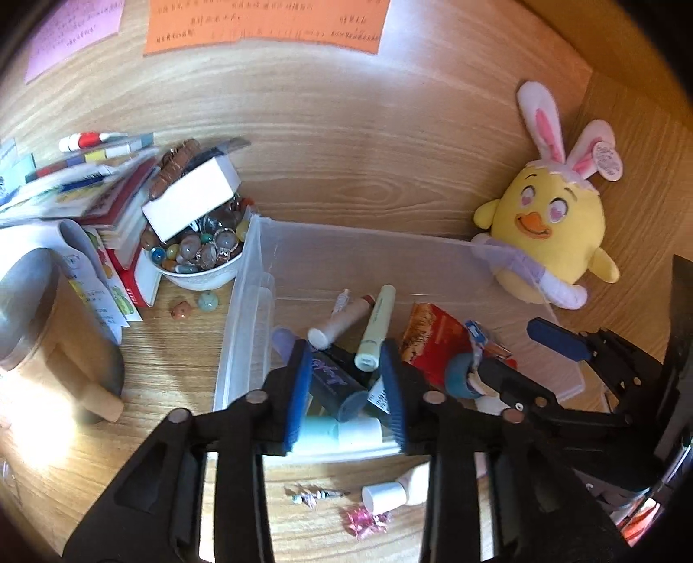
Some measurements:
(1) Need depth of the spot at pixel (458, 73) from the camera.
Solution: approx. 193 millimeters
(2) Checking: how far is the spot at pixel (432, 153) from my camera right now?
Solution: approx. 265 millimeters
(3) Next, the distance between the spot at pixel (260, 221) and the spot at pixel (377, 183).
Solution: approx. 149 millimeters
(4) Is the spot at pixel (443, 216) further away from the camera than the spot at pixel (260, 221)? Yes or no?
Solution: yes
